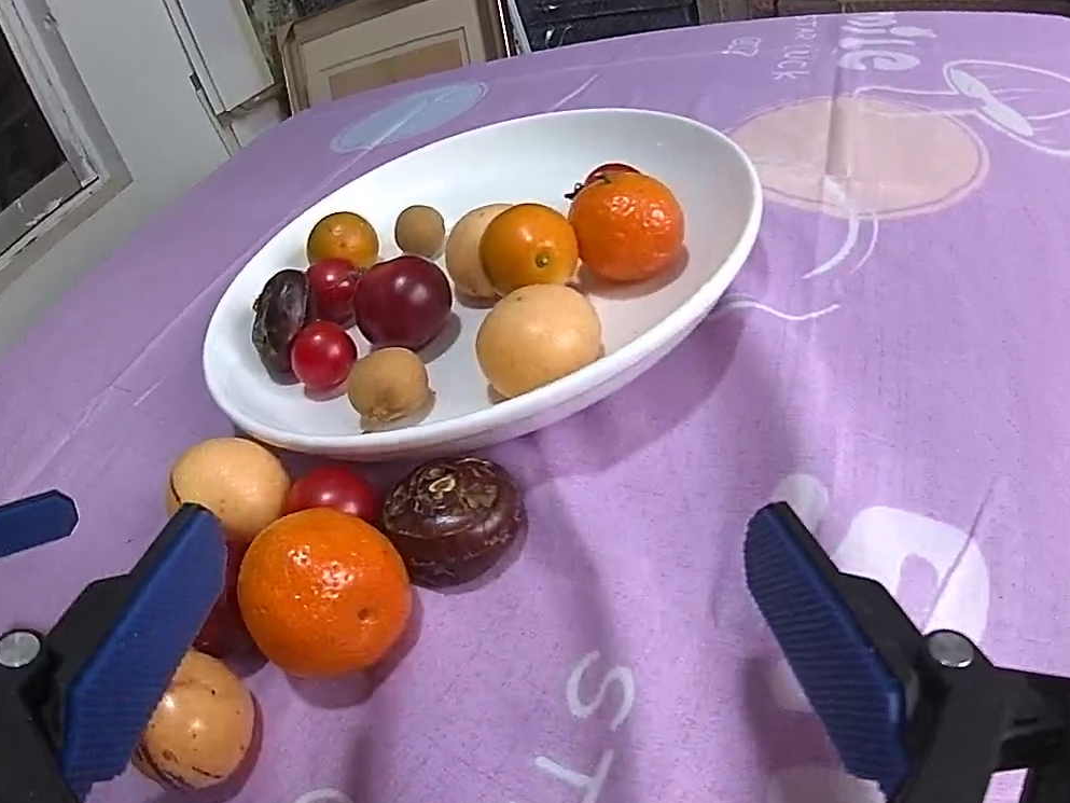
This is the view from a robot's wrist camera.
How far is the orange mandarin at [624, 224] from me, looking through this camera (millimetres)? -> 246 mm.
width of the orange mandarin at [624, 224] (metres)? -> 0.044 m.
